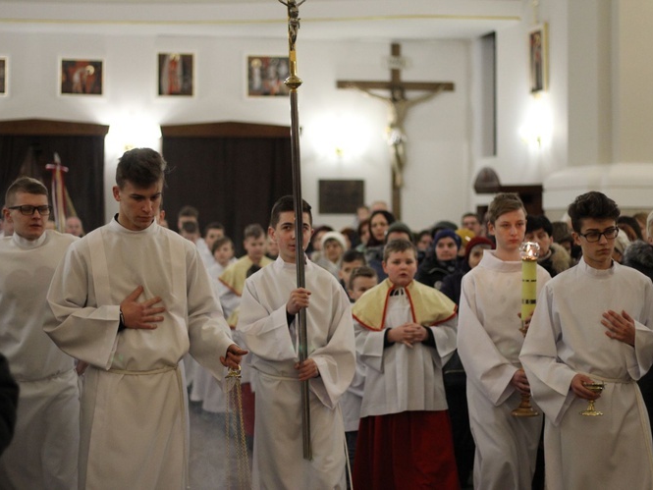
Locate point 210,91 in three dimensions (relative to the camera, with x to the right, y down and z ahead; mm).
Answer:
(-2280, -3015, 17719)

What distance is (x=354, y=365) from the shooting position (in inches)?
208

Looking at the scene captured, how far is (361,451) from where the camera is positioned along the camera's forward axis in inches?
241

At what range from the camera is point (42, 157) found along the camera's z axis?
17.4 meters

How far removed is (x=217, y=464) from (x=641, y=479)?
369cm

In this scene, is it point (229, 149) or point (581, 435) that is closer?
point (581, 435)

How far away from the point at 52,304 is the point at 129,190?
67 centimetres

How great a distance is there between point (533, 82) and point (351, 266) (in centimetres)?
841

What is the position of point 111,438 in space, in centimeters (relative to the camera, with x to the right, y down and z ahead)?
(-103, 93, 432)

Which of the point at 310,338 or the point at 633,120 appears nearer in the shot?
the point at 310,338

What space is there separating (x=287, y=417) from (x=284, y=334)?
51 centimetres

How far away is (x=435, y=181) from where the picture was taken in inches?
722

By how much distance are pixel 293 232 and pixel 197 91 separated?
12.9 m

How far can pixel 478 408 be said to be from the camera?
552 cm

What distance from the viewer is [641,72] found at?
39.8ft

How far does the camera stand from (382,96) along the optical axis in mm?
18024

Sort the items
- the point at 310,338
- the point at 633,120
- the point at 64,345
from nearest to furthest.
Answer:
the point at 64,345
the point at 310,338
the point at 633,120

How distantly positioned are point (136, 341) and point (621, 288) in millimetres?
2540

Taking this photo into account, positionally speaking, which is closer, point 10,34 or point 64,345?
point 64,345

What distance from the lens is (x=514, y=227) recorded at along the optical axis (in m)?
5.59

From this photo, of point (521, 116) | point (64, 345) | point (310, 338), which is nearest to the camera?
point (64, 345)

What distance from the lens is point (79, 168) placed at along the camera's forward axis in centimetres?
1740

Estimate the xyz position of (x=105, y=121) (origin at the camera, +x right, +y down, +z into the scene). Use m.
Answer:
(-4.29, -2.40, 17.45)
